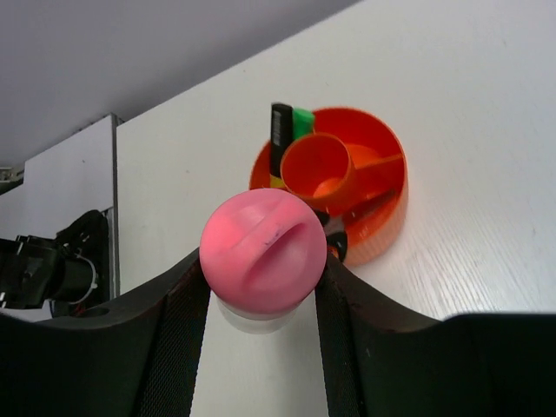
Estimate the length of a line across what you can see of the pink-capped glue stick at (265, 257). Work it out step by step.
Real size ≈ 4.2 cm
Endpoints: (209, 284), (322, 230)
Apparent size = √((322 − 209)² + (284 − 230)²) = 125 px
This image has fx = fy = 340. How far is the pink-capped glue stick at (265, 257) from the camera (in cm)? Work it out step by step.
Distance from the camera = focal length × real size ÷ apparent size = 340 × 4.2 ÷ 125 = 11.4 cm
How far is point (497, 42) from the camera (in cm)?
39.3
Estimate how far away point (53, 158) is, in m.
0.65
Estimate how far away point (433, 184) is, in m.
0.37
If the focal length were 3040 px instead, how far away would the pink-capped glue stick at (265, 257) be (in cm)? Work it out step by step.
Distance from the camera = focal length × real size ÷ apparent size = 3040 × 4.2 ÷ 125 = 102.1 cm
